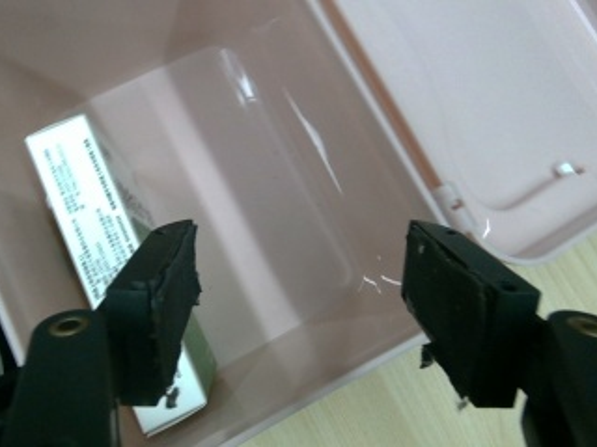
What's the distance between the box floor located at (243, 187) and the carton located at (88, 224), in metres? Format: JSON
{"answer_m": 0.125}
From the camera's point of view, is the carton located at (88, 224) or the box floor located at (243, 187) farther away? Format: JSON
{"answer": "box floor"}
The surface at (221, 19) — depth, in metres? Format: JSON
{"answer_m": 0.260}
What is the depth value of the surface at (211, 189), in metres? Format: JSON
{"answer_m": 0.275}
Need the closer of the surface at (47, 99) and the surface at (407, 170) to the camera. Format: JSON
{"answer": "surface at (407, 170)"}
Tell me the distance between the camera and the surface at (366, 254). I need it in metres. Format: JSON
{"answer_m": 0.279}
What depth would a depth sensor at the camera report for the surface at (450, 403), in metres? Format: JSON
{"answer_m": 0.274}
what depth is the surface at (357, 246) at
I need it in metres. Format: JSON
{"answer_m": 0.281}
